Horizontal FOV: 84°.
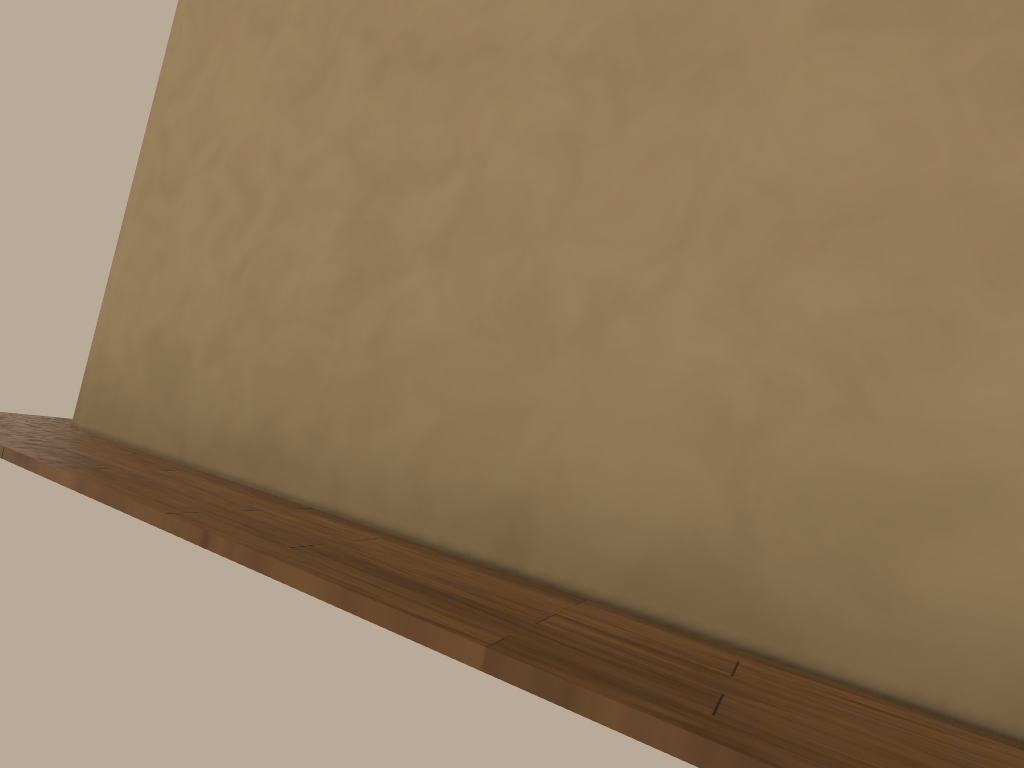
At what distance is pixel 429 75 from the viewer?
94.24 inches

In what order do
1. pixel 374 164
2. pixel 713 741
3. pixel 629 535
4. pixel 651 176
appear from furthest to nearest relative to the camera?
pixel 374 164, pixel 651 176, pixel 629 535, pixel 713 741

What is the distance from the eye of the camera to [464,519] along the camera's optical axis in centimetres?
196.4

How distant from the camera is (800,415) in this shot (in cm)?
152.5

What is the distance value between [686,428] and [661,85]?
1138 millimetres

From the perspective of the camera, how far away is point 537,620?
1.433m

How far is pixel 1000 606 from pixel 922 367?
56.3cm

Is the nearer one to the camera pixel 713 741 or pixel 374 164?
pixel 713 741

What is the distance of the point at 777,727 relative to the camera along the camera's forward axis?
3.523 ft

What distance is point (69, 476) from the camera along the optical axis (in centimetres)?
209.4

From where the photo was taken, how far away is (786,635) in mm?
1458

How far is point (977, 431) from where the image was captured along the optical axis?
1343 millimetres

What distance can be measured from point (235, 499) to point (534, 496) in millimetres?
1195

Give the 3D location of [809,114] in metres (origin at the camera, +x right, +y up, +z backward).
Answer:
(0.859, 0.778, -1.640)

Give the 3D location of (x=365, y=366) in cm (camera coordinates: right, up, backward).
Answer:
(-59.3, 7.1, -229.8)

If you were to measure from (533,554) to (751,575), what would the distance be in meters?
0.648

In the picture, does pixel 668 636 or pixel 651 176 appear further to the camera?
pixel 651 176

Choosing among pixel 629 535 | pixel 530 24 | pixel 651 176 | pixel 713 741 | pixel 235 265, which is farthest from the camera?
pixel 235 265

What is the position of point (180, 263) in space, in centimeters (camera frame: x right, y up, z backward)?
(-178.2, 64.8, -305.2)

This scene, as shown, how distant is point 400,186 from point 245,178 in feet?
3.487

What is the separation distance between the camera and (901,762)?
1.026m

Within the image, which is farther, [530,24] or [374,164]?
[374,164]

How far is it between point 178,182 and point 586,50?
2.435 m
